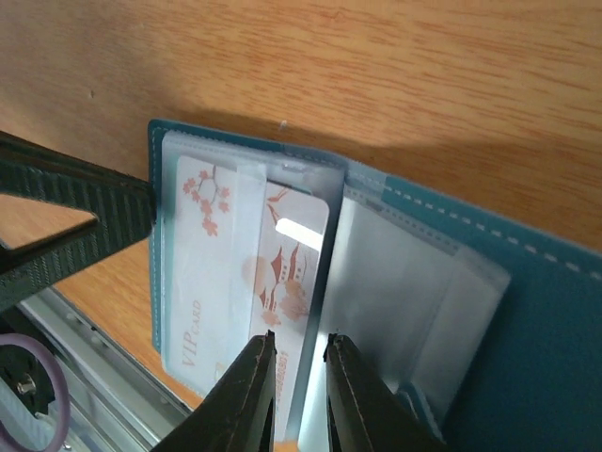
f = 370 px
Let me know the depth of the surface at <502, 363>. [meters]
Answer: The camera is separated from the surface at <502, 363> by 0.086 m.
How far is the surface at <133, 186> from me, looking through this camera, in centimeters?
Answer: The surface at <133, 186> appears at a camera distance of 11.3 cm.
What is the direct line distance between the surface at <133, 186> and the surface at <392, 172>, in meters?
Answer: The distance separating the surface at <133, 186> and the surface at <392, 172> is roughly 0.077 m.
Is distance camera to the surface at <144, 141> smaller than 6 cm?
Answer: No
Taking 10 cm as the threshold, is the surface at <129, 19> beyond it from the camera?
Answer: Yes
